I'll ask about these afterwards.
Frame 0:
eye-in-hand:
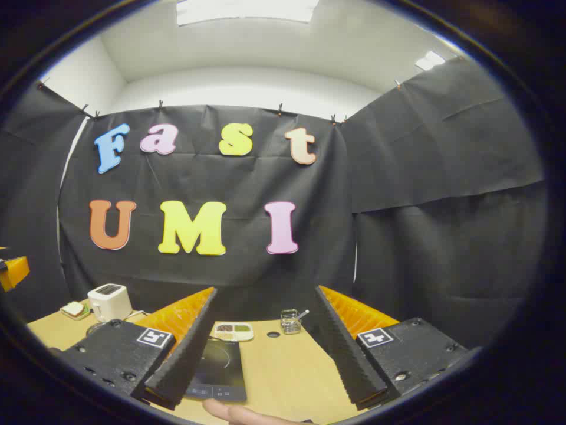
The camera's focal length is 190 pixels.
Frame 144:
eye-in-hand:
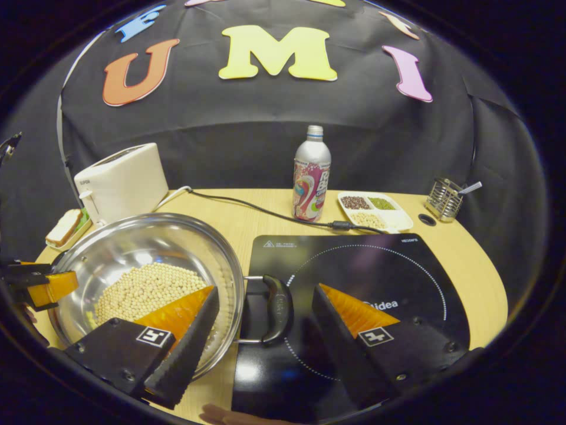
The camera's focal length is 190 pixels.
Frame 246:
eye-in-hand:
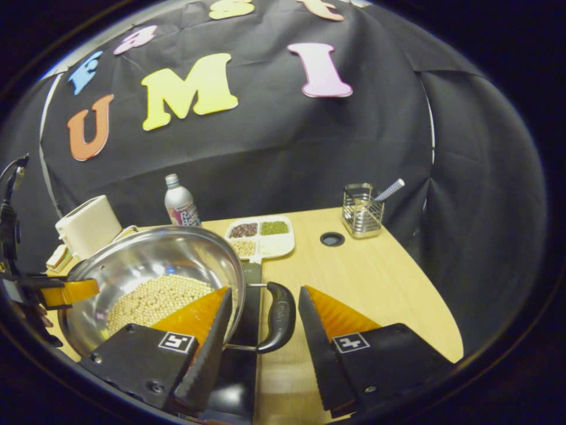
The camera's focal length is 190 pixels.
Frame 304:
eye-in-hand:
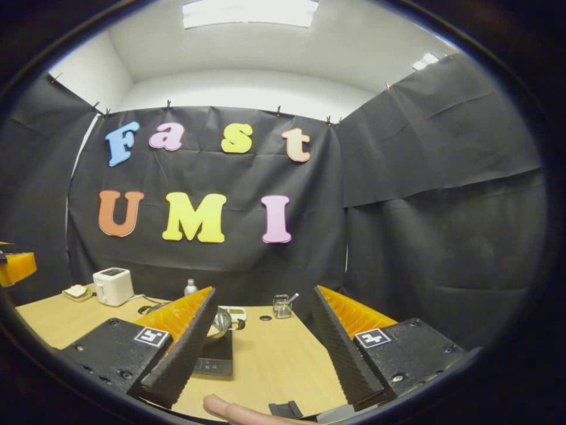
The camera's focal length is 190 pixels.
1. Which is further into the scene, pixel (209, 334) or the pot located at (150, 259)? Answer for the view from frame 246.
the pot located at (150, 259)
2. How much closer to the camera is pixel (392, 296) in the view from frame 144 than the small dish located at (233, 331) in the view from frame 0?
0.457m
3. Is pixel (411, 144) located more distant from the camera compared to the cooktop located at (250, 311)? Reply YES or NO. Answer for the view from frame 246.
YES
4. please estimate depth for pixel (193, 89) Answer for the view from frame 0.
1.098m
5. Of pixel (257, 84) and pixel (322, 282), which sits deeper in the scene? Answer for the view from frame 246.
pixel (257, 84)
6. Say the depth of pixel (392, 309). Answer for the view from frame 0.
0.695m
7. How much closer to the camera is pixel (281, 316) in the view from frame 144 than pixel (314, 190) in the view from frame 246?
0.507m
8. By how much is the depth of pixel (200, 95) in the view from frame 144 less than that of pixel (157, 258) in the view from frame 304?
0.434m
